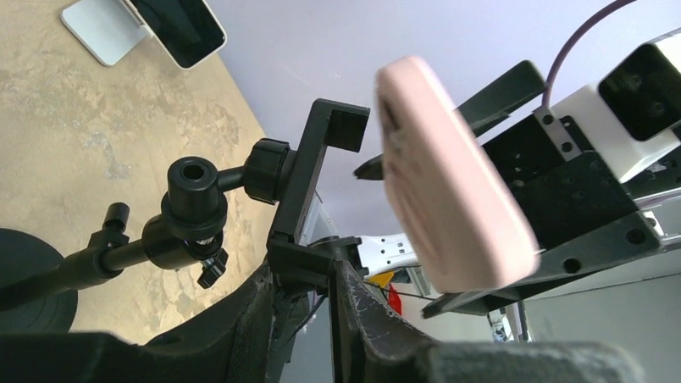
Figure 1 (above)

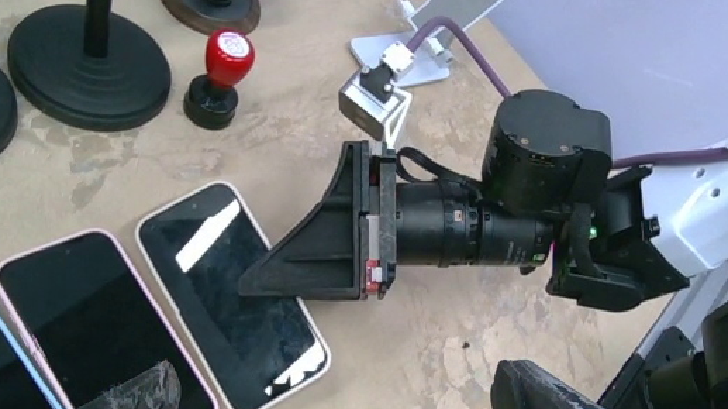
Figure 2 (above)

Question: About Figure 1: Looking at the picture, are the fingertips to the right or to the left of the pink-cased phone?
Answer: left

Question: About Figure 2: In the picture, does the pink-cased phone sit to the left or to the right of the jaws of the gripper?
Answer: left

